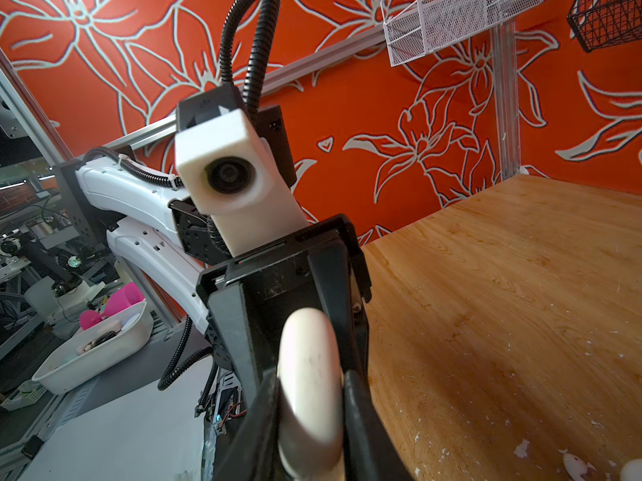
Please report the distance between the lens and the spot at pixel (460,464). I need it in cm.
About 28.6 cm.
Distance of the spot at pixel (484,463) from camera < 10 cm?
no
What distance is the spot at pixel (51,430) from the camera at (cm)?
The depth is 53.4 cm.
What's the depth of the spot at pixel (123,306) in this frame (cm)?
Maybe 77.9 cm.
